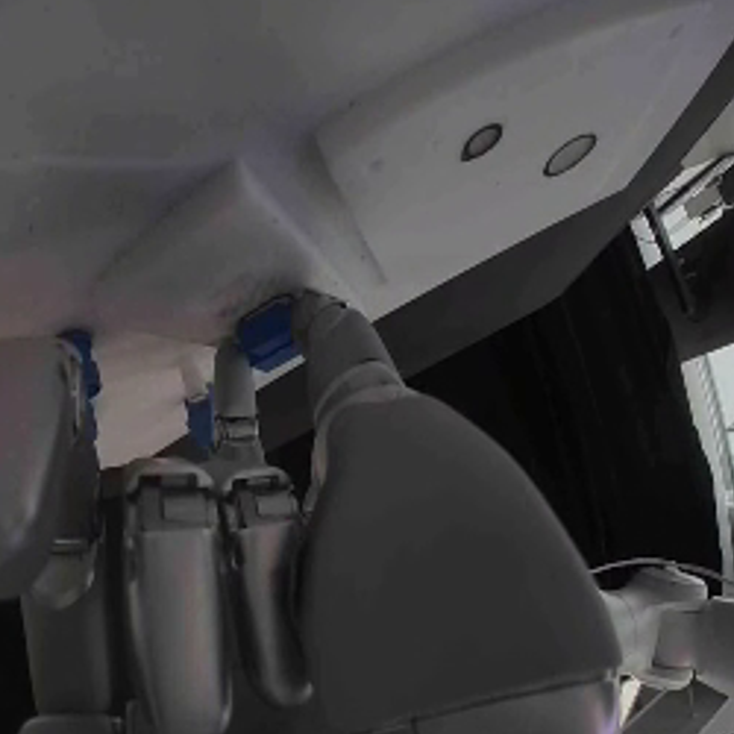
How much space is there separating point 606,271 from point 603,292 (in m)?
0.069

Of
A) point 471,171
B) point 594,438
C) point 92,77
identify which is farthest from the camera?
point 594,438

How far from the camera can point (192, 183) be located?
0.079 meters

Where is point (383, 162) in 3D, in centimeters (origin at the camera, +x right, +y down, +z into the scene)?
(0.4, -4.1, 9.4)

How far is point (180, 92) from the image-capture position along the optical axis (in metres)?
0.059

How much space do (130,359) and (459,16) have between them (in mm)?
138

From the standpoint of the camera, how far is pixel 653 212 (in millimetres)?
1307

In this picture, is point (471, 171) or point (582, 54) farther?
point (471, 171)

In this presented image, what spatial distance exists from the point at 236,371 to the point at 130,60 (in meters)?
0.100

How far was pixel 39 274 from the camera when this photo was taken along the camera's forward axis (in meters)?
0.072

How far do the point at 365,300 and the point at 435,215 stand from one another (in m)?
0.072

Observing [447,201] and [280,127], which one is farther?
[447,201]

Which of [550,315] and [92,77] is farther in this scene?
[550,315]

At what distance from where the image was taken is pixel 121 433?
0.200 metres

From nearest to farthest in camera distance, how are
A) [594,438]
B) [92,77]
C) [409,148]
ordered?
[92,77] < [409,148] < [594,438]

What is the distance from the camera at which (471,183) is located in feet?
0.400

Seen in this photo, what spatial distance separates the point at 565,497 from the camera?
1252mm

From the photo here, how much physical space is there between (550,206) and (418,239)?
3.22 inches

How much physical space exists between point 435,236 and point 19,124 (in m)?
0.137

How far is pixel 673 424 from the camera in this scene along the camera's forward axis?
119.2cm

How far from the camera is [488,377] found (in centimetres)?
132.0

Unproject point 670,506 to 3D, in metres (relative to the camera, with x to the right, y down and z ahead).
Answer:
(1.111, 0.366, 1.156)

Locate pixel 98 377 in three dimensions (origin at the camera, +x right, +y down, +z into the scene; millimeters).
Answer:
(-81, 1, 102)
